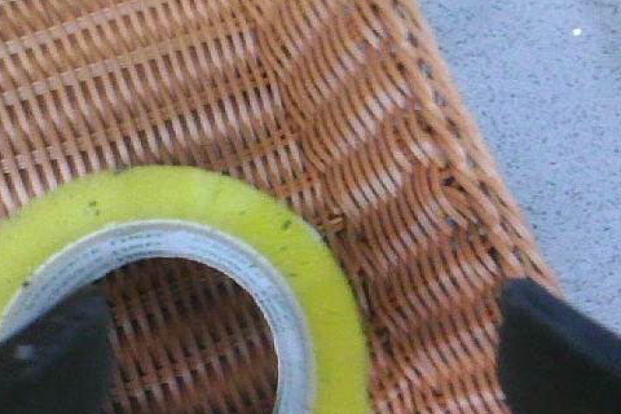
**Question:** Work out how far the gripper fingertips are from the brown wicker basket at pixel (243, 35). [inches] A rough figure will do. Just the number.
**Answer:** 7

